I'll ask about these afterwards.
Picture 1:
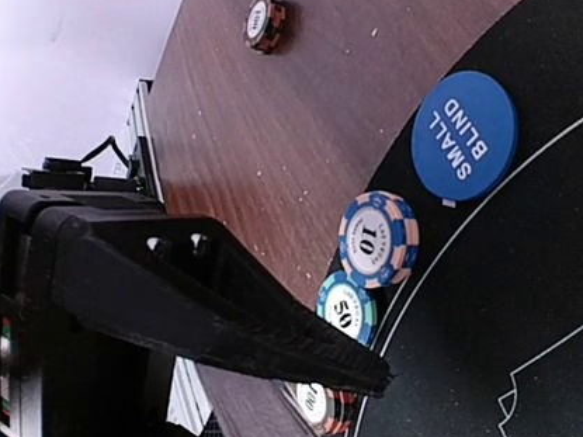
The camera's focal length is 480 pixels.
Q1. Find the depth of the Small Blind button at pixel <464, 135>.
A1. Approx. 16.3 centimeters.

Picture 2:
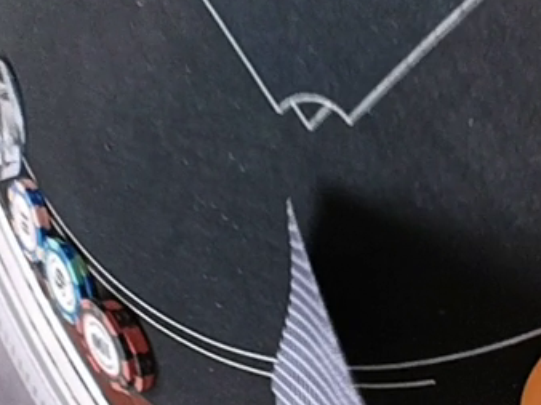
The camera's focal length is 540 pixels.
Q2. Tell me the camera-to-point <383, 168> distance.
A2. Approx. 10.9 centimeters.

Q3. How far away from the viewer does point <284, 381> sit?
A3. Approx. 14.1 centimeters.

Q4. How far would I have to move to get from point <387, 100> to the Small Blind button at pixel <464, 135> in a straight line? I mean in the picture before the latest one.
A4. Approx. 5.5 centimeters.

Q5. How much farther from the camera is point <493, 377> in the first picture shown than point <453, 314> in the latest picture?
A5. 4.4 centimeters.

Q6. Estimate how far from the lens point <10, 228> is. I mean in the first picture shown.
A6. Approx. 10.8 centimeters.

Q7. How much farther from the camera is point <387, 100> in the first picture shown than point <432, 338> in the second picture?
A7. 9.9 centimeters.

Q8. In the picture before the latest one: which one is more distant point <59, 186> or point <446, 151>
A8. Point <59, 186>.

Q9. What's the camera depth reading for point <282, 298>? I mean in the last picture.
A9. Approx. 14.0 centimeters.

